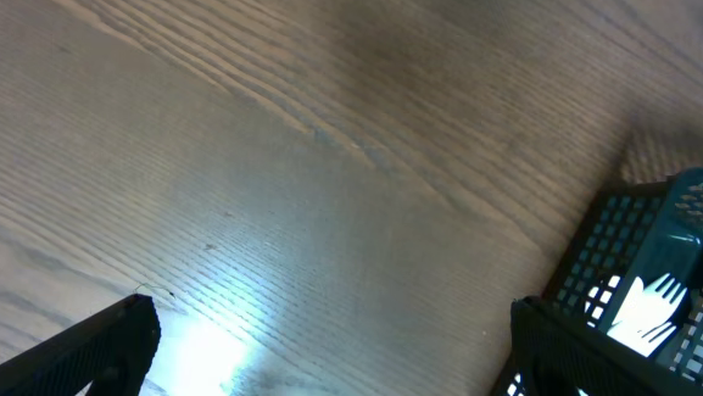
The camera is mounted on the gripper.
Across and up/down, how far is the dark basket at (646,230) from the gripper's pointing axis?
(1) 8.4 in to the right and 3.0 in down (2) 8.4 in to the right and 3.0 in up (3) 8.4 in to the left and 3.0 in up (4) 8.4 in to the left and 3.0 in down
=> (1)
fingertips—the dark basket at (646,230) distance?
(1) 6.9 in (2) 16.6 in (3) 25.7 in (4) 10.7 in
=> (4)
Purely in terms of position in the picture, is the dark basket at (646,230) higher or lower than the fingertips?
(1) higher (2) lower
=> (1)
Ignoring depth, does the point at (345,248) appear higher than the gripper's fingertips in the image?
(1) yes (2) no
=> (1)
